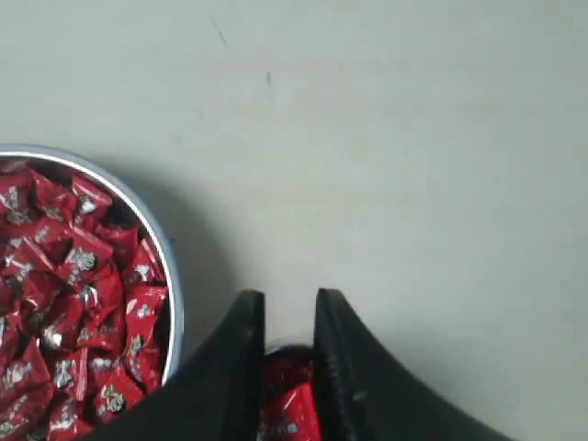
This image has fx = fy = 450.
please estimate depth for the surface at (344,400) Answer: About 0.073 meters from the camera.
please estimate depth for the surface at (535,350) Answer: About 0.290 meters from the camera.
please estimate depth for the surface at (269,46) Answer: About 0.352 meters from the camera.
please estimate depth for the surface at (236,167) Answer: About 0.325 meters from the camera.
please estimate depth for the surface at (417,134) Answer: About 0.332 meters from the camera.
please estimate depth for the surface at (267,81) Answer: About 0.344 meters from the camera.
